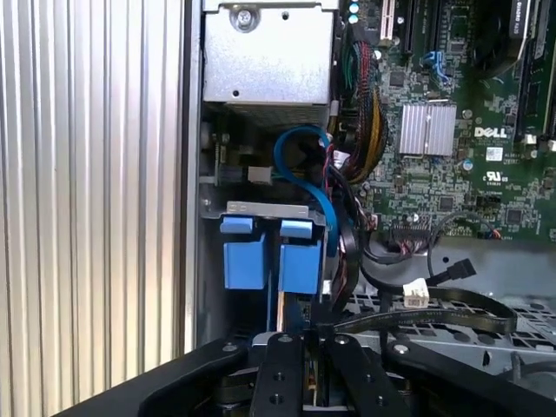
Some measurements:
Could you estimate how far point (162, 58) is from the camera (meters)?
Roughly 0.339 m.
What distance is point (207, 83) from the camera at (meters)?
Approximately 0.170 m.
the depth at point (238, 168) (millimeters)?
Looks like 199 mm.
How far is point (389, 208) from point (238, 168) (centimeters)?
That's roughly 16.5 cm.
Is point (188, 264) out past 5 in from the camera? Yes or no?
Yes
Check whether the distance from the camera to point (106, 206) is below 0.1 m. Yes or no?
No
